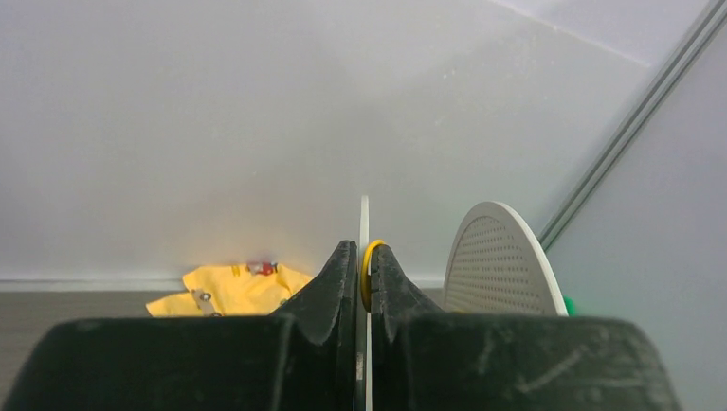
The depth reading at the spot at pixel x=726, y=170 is 688 mm.
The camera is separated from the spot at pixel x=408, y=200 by 790 mm.
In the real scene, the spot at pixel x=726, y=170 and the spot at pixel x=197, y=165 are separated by 876 mm, point to point.
